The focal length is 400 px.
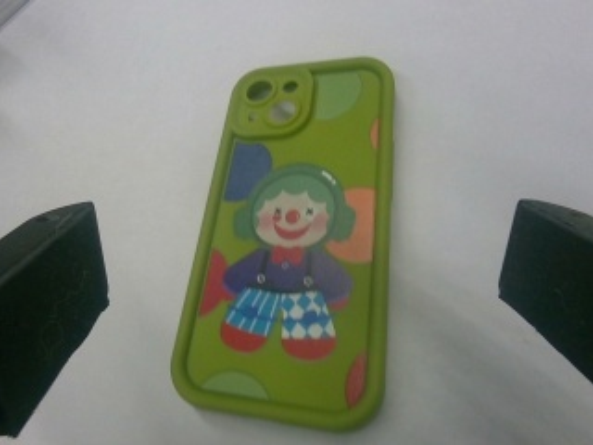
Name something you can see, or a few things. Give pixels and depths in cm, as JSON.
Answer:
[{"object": "case", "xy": [290, 251], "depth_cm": 15.3}]

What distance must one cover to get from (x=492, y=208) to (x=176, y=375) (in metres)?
0.13

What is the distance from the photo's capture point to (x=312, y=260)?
149 millimetres

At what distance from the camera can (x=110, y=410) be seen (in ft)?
0.51

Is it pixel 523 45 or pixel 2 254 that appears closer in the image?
pixel 2 254

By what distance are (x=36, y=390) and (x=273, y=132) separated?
13.3 centimetres

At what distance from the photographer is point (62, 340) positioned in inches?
2.80

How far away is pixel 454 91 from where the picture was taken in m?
0.18

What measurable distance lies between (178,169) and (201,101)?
1.66 inches

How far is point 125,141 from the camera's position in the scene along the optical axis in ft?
0.70

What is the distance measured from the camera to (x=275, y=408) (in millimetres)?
130

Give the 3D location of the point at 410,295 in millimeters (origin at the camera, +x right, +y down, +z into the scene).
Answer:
(40, 26, 145)

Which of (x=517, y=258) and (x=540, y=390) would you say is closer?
(x=517, y=258)

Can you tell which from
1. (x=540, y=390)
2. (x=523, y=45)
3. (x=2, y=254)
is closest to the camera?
(x=2, y=254)

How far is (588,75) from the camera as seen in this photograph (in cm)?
16.4

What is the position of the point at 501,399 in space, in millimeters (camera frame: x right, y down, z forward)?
(62, 54, 125)

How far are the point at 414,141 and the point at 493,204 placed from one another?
41mm

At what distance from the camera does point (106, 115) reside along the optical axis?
0.742 feet
